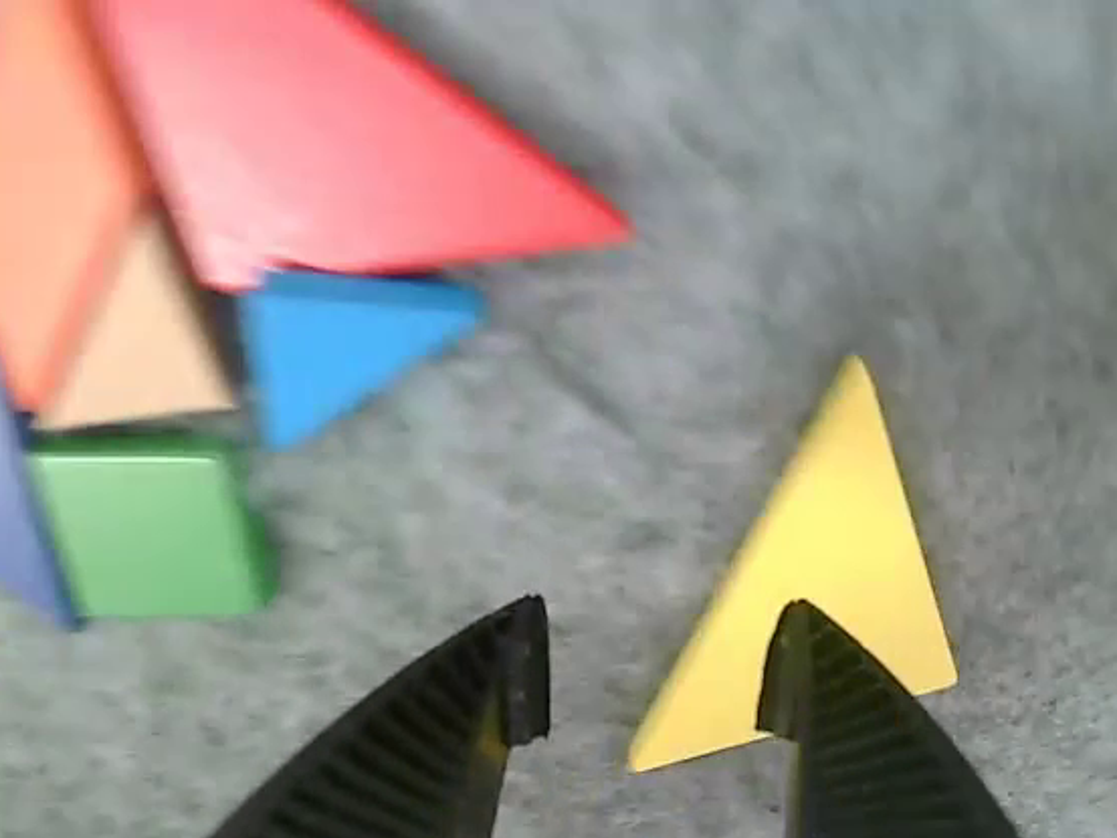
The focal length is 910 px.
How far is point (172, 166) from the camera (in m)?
0.138
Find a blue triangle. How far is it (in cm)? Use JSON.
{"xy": [328, 338], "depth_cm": 14.9}
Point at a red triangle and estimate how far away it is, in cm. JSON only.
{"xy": [310, 146], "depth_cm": 13.5}
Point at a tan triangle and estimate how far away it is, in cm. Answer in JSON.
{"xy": [148, 364], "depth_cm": 15.3}
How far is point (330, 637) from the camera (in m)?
0.190
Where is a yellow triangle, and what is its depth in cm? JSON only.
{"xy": [835, 540], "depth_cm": 17.1}
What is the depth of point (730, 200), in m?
0.146
